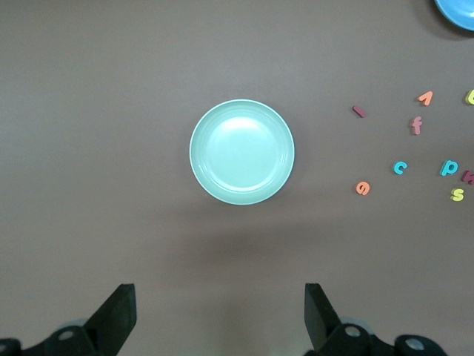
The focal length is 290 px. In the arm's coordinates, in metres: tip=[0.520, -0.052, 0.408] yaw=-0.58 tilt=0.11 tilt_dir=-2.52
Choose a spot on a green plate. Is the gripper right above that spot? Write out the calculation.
Green plate: pixel (241, 153)
Spot straight below the gripper: (242, 173)
Error right in the image ≈ -0.002 m
Error up in the image ≈ 0.039 m
Image right, in the arm's axes = (cos(yaw), sin(yaw)) = (cos(-0.58), sin(-0.58)) = (0.836, -0.548)
Image up, in the arm's axes = (-sin(yaw), cos(yaw)) = (0.548, 0.836)
Move = error right × image right + error up × image up = -0.002 × (0.836, -0.548) + 0.039 × (0.548, 0.836) = (0.020, 0.034) m
Target = tip + move = (0.520, -0.052) + (0.020, 0.034) = (0.540, -0.018) m
Distance to move = √(0.020² + 0.034²) = 0.039 m
Lined up (within 0.02 m)? 0.039 ≥ 0.02, so no
